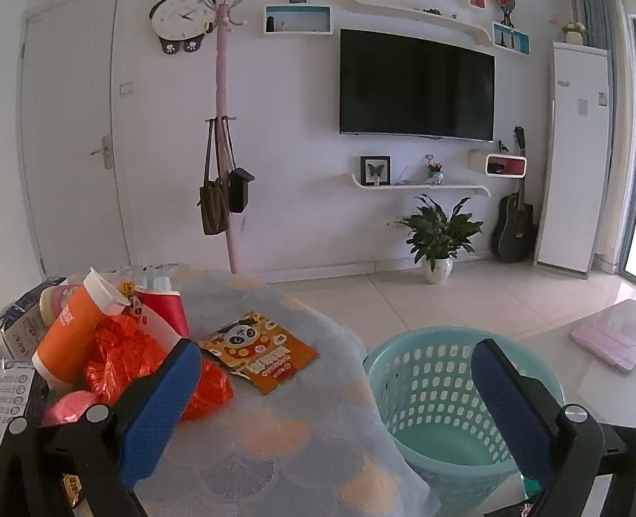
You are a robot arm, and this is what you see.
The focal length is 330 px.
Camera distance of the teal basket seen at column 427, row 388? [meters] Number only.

0.49

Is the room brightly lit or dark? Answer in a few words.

Brightly lit

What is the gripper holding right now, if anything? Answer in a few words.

Nothing, it is empty

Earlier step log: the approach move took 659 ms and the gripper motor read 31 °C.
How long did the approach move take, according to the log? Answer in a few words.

659 ms

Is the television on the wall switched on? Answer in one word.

No

